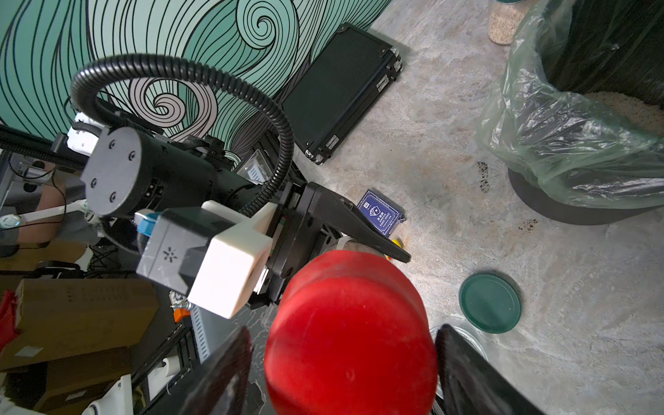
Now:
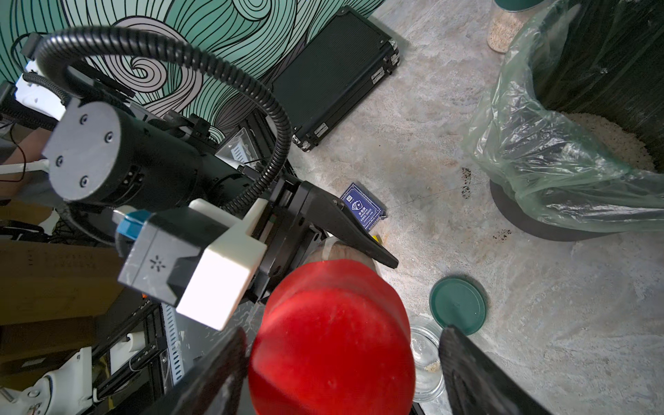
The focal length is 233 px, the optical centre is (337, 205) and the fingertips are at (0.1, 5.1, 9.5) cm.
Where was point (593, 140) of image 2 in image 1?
[614, 115]
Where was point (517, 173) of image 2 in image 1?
[538, 157]
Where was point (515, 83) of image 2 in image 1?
[525, 70]
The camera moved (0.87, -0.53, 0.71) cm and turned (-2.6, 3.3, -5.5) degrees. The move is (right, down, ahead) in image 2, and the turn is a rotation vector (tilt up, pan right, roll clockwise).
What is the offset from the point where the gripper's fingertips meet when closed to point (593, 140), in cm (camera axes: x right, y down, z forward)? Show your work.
Same point in image 1: (614, 115)
Lens distortion: small
Corrected for the turn = (614, 115) rotated by (2.6, -3.3, 5.5) degrees = (595, 134)
Shift in y = 134 − 140 = -6 px, too small to triangulate
Depth by eye ≈ 16.5 cm
Right of the camera ≈ 18.1 cm
Down from the camera ≈ -4.3 cm
Offset = (right, down, depth) − fingertips = (18.1, -4.3, 16.5) − (0.1, 5.1, 9.5) = (18.0, -9.4, 7.0) cm
If I closed now, would that point be between the fingertips? no
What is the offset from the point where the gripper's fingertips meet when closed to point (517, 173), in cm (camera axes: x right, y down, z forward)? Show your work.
Same point in image 1: (538, 157)
Lens distortion: small
Corrected for the turn = (538, 157) rotated by (2.6, -3.3, 5.5) degrees = (521, 167)
Shift in y = 167 − 173 = -6 px, too small to triangulate
Depth by eye ≈ 20.4 cm
Right of the camera ≈ 15.7 cm
Down from the camera ≈ -2.6 cm
Offset = (right, down, depth) − fingertips = (15.7, -2.6, 20.4) − (0.1, 5.1, 9.5) = (15.6, -7.7, 10.9) cm
If I closed now, would that point be between the fingertips? no
